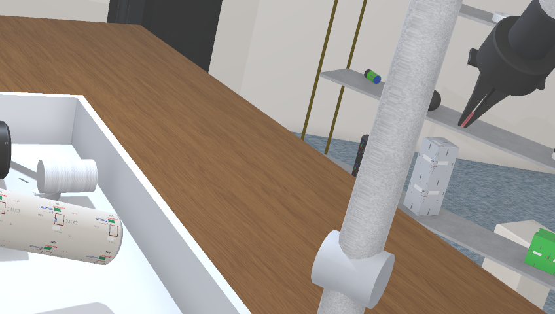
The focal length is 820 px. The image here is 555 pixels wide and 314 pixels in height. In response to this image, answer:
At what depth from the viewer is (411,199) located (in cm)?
217.0

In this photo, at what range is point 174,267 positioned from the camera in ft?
2.891

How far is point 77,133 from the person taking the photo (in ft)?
3.889

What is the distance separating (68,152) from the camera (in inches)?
46.56

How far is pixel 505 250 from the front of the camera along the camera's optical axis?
2.064 m

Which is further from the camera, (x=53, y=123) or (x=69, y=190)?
(x=53, y=123)

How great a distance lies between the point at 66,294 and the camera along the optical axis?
84.8cm

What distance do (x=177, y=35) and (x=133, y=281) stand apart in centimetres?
161.0

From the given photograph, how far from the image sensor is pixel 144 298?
0.873 m

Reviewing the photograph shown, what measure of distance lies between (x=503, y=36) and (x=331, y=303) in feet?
1.119

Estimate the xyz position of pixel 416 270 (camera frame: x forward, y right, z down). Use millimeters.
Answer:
(1082, 183, 150)

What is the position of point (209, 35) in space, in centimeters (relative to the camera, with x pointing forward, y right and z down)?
(248.6, -20.5, -36.7)

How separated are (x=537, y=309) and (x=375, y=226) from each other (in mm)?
408

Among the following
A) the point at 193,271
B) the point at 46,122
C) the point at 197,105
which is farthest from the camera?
the point at 197,105

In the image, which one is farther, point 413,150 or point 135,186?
point 135,186

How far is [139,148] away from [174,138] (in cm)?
8.6

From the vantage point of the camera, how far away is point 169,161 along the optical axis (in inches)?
48.84
